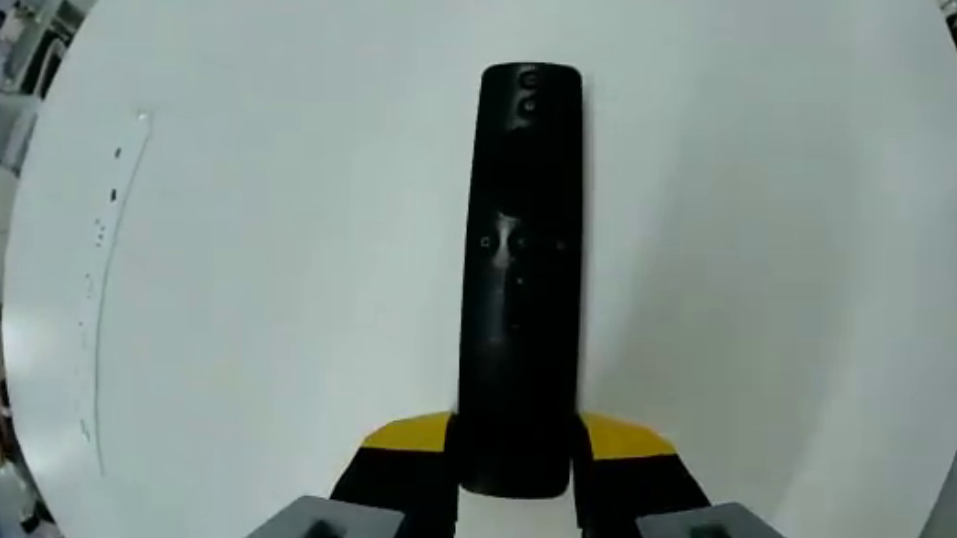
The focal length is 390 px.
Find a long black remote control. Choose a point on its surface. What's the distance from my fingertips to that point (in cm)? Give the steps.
Where the fingertips would meet: at (516, 371), depth ≈ 12.4 cm
Long black remote control: at (513, 430), depth ≈ 10.2 cm
Forward = object depth - fingertip depth = 10.2 - 12.4 = -2.2 cm
Right of the fingertips ≈ -0.1 cm
Down from the fingertips ≈ 1.0 cm
Total distance = √(forward² + right² + down²) = √((-2.2)² + (-0.1)² + 1.0²) = 2.4 cm
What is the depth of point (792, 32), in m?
0.154
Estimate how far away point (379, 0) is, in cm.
16.6
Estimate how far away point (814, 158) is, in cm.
14.0
